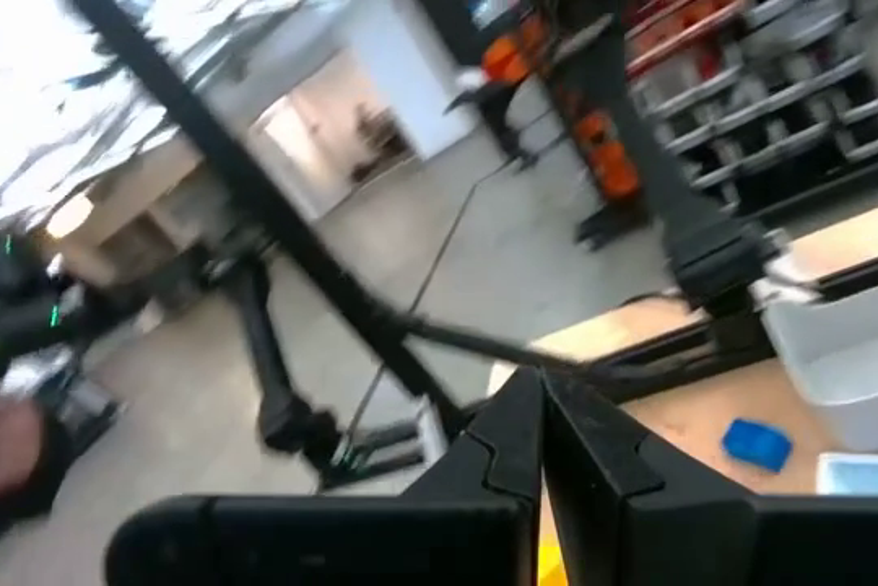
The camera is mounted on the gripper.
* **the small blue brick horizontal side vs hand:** right
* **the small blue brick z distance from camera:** 18 in
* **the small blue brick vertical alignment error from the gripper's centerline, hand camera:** down by 9 in
